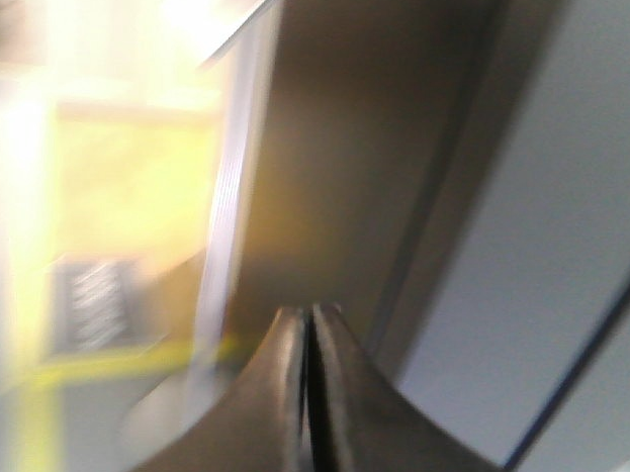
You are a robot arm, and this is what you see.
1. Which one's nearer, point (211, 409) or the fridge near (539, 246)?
Point (211, 409).
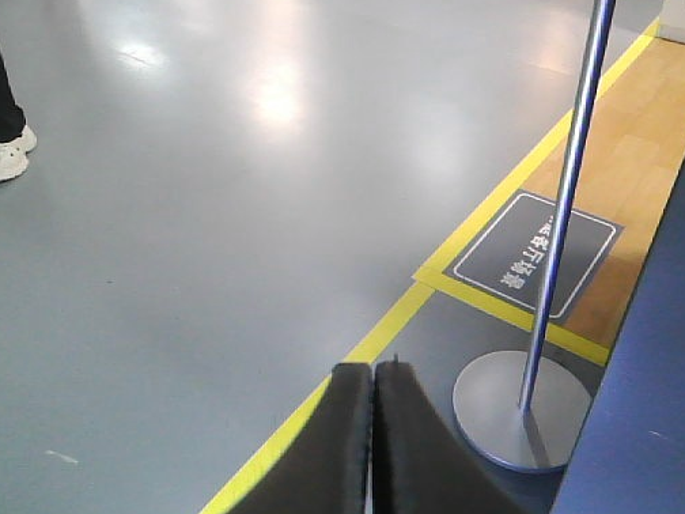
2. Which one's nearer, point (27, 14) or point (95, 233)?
Point (95, 233).
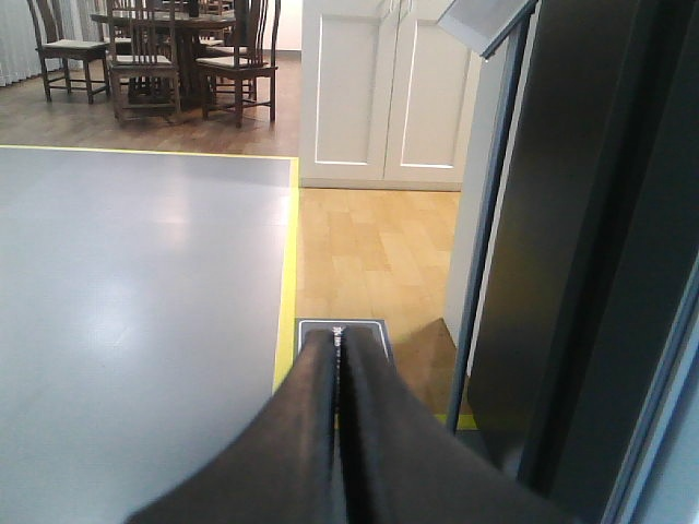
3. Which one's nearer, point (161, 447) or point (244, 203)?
Point (161, 447).
